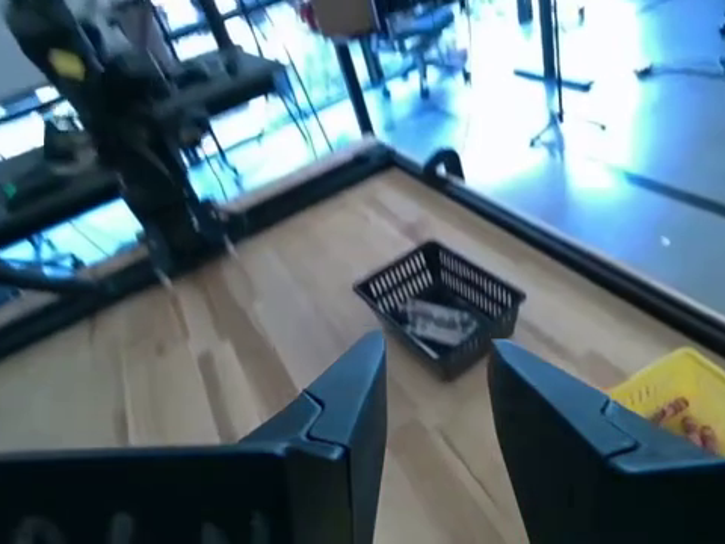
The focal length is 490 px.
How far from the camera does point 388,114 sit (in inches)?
144.04

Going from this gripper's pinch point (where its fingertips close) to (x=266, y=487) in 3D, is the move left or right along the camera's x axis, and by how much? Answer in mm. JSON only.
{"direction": "left", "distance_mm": 27}

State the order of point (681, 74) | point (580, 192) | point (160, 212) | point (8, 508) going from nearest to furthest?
point (8, 508) → point (160, 212) → point (580, 192) → point (681, 74)

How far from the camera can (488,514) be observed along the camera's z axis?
1.169ft

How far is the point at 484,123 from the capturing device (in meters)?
3.050

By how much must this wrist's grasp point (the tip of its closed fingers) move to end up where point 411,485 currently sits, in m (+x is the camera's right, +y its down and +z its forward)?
(0.020, 0.155, 0.286)

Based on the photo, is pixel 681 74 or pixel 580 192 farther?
pixel 681 74

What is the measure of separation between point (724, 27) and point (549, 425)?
4.121 meters

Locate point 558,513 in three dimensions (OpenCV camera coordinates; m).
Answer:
(0.029, 0.036, 0.070)

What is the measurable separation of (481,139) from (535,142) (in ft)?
1.150

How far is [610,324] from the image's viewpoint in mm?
454

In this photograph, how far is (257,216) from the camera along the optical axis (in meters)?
0.835

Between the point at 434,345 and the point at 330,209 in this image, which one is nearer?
the point at 434,345

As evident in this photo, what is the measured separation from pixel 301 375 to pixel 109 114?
0.358 meters

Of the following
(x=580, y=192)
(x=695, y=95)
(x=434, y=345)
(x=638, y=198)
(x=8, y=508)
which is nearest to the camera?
(x=8, y=508)

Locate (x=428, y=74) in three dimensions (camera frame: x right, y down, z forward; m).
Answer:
(0.526, -1.559, 3.843)

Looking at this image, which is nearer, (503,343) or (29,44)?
(503,343)

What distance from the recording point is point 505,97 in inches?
129.33

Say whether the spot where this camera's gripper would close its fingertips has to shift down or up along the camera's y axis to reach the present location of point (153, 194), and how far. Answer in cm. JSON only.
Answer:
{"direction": "up", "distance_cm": 12.9}

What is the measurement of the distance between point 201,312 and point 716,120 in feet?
8.696

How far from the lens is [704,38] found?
303.1 cm

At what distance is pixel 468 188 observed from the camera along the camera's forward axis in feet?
2.346

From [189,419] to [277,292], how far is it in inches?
7.88

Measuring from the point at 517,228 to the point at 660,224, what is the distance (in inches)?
60.73

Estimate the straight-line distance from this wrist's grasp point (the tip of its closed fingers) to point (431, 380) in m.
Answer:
0.378

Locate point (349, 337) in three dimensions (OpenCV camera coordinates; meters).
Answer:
(-0.013, 0.074, 0.556)

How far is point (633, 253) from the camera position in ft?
5.654
